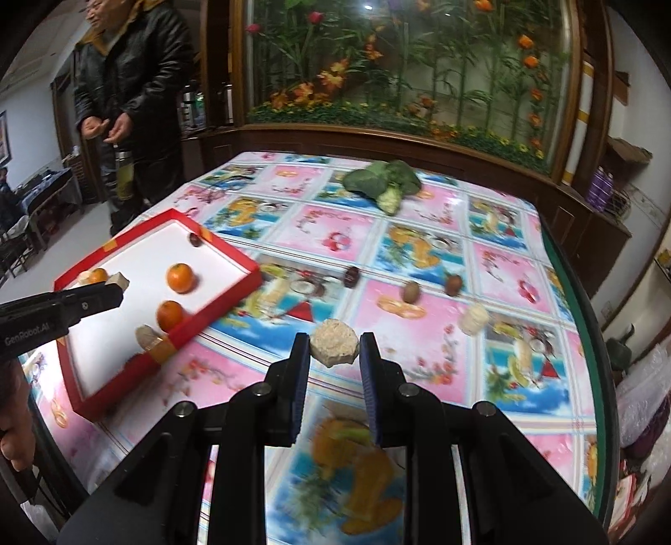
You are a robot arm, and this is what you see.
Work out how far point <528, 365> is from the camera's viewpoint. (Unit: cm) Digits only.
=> 21
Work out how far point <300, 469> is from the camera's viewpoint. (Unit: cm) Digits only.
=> 15
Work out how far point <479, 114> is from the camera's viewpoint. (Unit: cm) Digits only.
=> 93
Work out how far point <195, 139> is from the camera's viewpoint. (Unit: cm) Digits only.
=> 121
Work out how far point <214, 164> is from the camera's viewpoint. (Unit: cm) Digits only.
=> 134
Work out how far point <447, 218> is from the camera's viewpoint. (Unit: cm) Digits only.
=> 42
